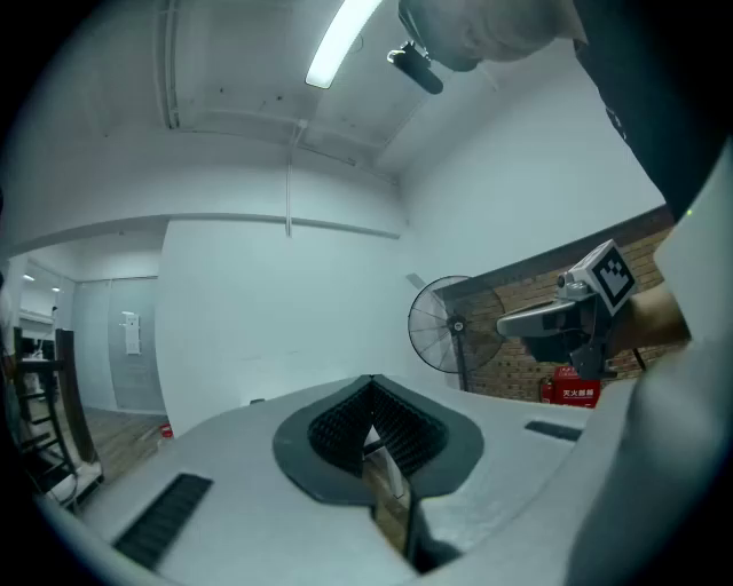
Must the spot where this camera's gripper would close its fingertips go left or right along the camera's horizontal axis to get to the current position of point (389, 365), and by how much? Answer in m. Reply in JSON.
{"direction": "right", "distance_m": 0.207}

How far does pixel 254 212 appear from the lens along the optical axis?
3.936ft

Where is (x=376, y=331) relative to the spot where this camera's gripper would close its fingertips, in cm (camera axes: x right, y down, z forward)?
(7.4, 32.6, 147.0)

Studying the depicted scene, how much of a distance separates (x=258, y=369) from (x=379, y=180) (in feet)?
8.093

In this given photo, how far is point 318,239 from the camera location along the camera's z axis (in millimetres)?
1512

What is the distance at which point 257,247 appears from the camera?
3.997ft

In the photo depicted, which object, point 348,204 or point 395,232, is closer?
point 348,204

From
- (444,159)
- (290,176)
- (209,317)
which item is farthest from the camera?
(444,159)

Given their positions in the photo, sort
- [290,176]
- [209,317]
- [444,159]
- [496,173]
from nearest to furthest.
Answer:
1. [209,317]
2. [496,173]
3. [290,176]
4. [444,159]

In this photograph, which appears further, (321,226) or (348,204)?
(348,204)

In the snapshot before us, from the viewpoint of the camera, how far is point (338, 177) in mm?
1734

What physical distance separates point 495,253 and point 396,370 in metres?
1.399

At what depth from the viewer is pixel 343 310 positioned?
4.811 feet

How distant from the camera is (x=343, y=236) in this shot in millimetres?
1650

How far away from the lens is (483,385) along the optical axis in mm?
1447

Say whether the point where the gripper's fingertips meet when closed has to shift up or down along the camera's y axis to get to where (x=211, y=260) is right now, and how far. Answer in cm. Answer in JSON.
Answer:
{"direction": "up", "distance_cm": 27.9}

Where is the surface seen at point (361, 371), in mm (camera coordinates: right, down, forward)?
(-52, 697, 1407)

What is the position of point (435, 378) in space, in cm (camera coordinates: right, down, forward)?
(79.2, 101.8, 180.3)

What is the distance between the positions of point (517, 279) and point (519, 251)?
0.263 meters

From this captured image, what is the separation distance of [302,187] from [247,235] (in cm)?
72.0

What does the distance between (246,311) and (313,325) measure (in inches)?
19.87

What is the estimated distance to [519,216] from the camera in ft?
3.509

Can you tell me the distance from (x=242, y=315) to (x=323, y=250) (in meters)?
0.858

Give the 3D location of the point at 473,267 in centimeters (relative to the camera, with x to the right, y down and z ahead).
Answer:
(97.6, -21.7, 143.8)

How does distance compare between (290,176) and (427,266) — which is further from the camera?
(427,266)

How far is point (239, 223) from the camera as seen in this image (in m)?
1.175

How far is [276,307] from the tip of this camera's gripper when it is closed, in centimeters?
129.1
